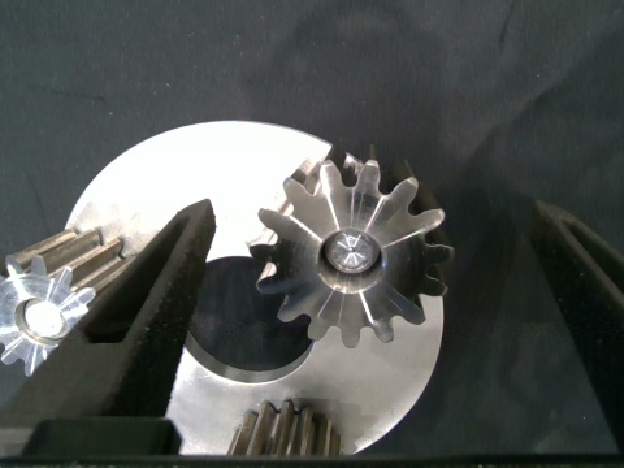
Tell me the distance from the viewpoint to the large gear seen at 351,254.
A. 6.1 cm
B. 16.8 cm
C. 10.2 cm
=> C
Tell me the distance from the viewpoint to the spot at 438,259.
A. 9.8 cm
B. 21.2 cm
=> A
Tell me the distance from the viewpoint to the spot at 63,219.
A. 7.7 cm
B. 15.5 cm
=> B
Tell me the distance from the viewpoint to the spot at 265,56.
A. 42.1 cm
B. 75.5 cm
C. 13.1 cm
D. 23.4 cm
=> C
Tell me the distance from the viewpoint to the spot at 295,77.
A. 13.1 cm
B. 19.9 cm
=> A
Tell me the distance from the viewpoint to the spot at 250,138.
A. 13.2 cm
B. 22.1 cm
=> A
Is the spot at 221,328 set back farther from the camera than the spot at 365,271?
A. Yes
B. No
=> A
